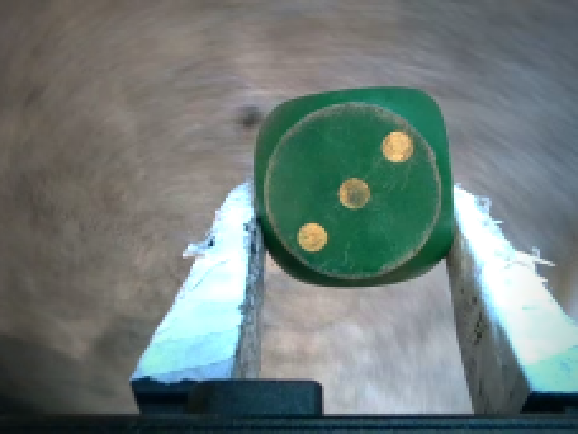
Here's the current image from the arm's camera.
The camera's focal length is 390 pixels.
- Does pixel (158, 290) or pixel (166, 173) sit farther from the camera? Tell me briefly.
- Looks like pixel (158, 290).
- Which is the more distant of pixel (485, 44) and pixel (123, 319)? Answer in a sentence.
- Pixel (123, 319), it's more distant.
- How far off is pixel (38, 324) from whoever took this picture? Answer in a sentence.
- The depth is 36.0 cm.
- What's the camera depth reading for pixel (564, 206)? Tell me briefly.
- Somewhere near 22.5 cm.
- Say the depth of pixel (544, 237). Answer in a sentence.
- It's about 23.5 cm away.
